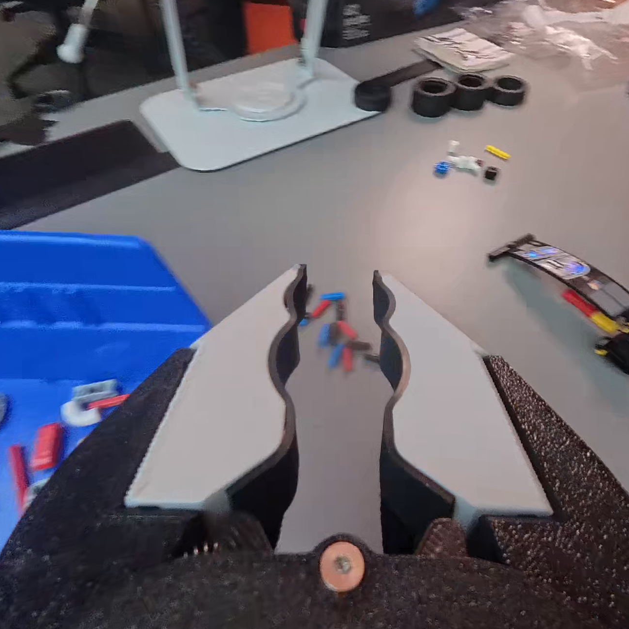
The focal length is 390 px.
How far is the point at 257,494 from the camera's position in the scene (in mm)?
69

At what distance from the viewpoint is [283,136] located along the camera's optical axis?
38.9 cm

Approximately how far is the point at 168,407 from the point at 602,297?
9.84 inches

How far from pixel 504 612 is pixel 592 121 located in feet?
1.630

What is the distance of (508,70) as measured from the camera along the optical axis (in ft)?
1.517

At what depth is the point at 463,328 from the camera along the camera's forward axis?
0.249m

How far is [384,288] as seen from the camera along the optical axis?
0.120m

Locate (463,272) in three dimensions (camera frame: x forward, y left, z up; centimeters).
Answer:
(27.7, -11.0, 3.1)

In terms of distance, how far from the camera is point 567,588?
51 millimetres

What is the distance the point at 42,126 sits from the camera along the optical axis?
42.4 centimetres

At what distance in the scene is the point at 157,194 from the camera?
348 millimetres

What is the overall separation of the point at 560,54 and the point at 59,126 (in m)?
0.592

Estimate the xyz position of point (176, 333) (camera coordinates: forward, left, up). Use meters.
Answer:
(0.199, 0.066, -0.009)

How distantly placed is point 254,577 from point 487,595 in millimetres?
29

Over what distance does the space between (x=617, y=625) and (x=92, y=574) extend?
0.228 feet

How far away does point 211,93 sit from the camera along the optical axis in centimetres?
43.8

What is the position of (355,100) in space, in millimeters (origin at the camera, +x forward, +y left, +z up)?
(410, -46, 226)
